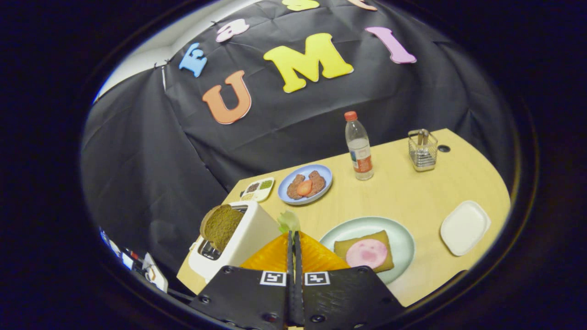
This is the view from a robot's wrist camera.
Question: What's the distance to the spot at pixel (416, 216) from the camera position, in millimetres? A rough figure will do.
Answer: 244 mm or so.

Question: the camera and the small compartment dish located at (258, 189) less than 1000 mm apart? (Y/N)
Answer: Y

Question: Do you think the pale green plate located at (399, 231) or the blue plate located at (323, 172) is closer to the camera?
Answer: The pale green plate is in front.

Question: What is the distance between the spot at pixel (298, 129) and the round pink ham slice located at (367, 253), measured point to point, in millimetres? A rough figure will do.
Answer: 680 mm or so.

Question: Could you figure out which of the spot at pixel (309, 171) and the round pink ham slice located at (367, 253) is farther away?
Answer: The spot at pixel (309, 171) is further away.

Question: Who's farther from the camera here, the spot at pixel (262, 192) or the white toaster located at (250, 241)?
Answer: The spot at pixel (262, 192) is further away.

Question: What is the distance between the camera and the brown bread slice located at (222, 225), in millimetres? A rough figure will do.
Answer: 204 mm.

